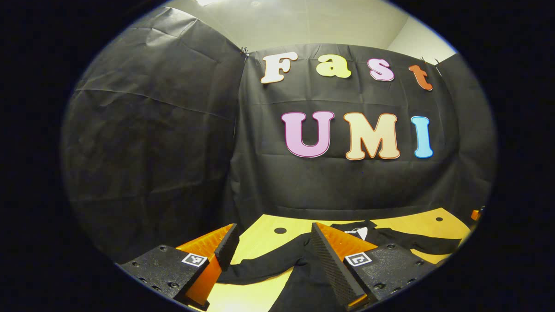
distance from camera to the point at column 342, row 82: 71.7 cm.
depth of the point at column 256, row 180: 91.9 cm.
distance from camera to the point at column 372, row 161: 64.9 cm.
the point at column 341, row 153 camera distance: 71.6 cm.
